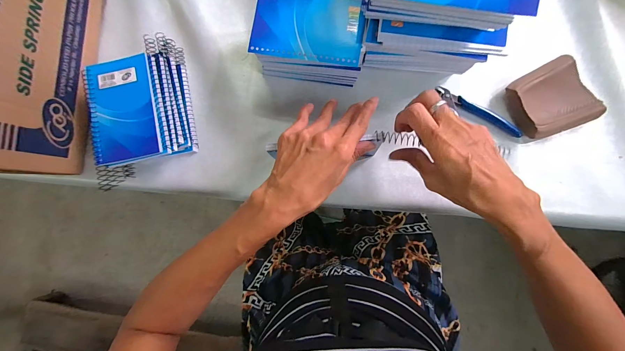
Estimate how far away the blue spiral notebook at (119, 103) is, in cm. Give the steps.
Edges: (113, 60), (130, 162)
Actual size: about 12.9 cm
Size in pixels = sqrt((130 - 113)^2 + (162 - 60)^2) = 103 px
Focal length: about 260 px
Distance from the camera = focal length * actual size / size in pixels = 260 * 12.9 / 103 = 32.6 cm
